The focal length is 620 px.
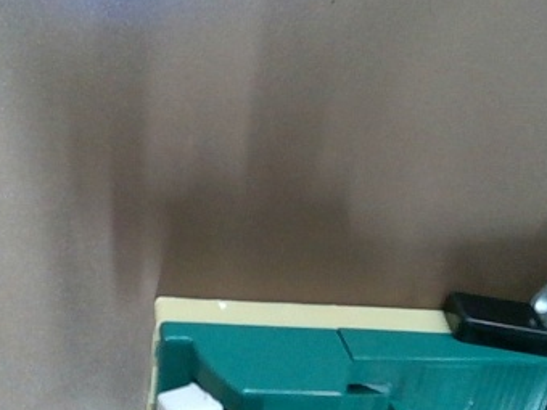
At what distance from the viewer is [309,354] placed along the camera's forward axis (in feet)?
0.535

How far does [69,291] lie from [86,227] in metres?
0.021

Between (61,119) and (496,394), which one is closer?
(61,119)

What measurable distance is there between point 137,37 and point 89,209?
4.7 centimetres

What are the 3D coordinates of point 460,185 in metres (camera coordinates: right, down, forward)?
(0.054, -0.005, 0.188)

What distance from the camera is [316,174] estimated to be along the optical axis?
177 millimetres

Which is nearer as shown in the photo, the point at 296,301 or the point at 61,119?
the point at 61,119

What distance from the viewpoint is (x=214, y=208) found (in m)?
0.175

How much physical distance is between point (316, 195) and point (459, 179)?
0.138 ft

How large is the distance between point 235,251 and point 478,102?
0.257 ft

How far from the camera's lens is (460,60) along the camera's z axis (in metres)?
0.175

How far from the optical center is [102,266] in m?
0.174

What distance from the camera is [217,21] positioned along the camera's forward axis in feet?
0.524

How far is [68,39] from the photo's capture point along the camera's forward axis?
154mm

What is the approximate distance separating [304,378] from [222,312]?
3.5cm

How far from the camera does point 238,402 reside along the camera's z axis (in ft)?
0.478

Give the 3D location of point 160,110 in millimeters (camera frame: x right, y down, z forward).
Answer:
(-30, -24, 163)

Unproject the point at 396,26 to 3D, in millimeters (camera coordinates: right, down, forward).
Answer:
(31, -45, 169)

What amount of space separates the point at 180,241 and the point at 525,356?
104mm

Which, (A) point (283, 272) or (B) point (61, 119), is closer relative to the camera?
(B) point (61, 119)

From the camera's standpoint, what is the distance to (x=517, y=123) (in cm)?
18.5
